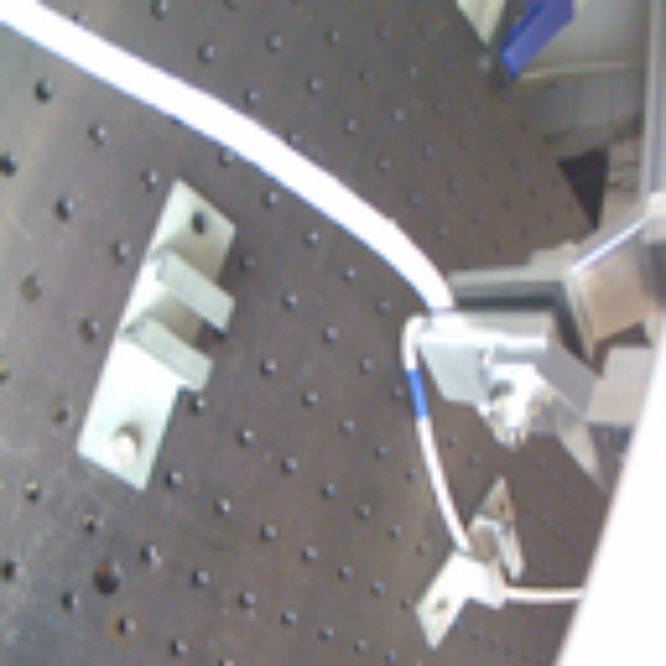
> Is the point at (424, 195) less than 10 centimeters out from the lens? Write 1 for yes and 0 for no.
0
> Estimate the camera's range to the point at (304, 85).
25.1 centimeters
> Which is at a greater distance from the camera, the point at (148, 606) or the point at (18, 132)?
the point at (148, 606)
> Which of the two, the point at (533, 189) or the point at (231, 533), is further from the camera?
the point at (533, 189)
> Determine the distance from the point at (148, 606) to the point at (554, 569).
31.5 centimeters
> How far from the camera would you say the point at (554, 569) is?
38.9 centimeters
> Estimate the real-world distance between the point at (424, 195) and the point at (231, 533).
17.1 centimeters
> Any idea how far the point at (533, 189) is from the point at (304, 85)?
19.8 centimeters
